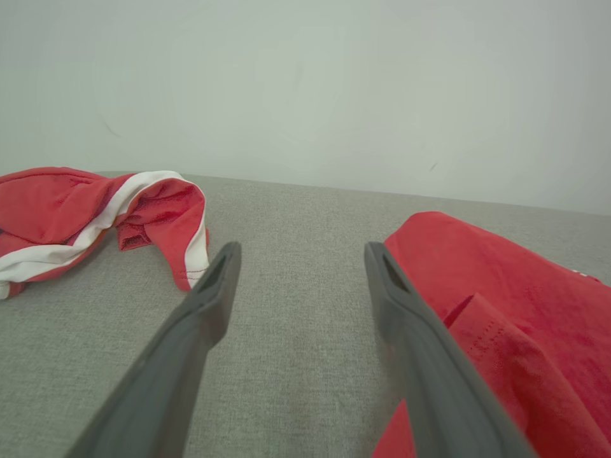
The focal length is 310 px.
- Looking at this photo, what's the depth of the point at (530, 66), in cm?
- Depth: 49.4 cm.
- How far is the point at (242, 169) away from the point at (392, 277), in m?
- ~0.492 m
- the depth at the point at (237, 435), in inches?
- Depth: 5.9 in.
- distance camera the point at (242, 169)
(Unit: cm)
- Somewhere near 54.7 cm.
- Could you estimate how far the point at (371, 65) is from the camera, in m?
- I'd say 0.482 m.
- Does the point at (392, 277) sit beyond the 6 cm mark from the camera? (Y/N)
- Y
